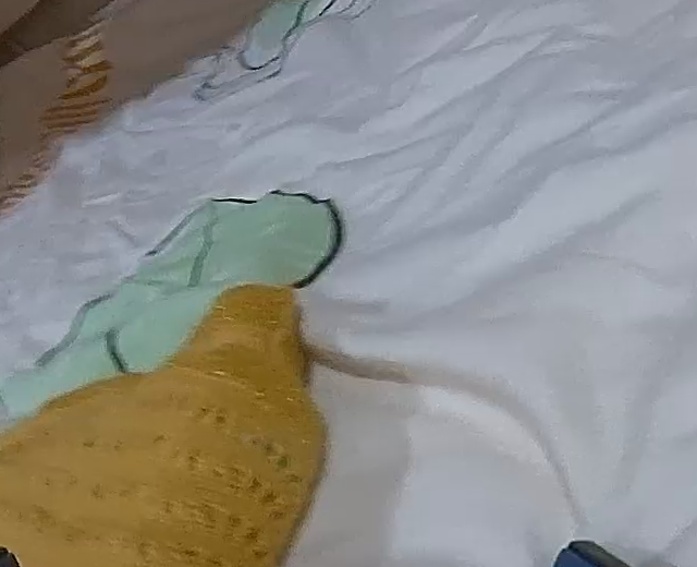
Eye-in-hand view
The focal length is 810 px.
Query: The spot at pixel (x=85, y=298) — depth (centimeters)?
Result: 43.6 cm
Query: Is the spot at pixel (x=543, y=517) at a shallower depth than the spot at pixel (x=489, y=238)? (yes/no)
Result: yes
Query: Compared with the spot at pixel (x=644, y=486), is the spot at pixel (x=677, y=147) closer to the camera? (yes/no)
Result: no
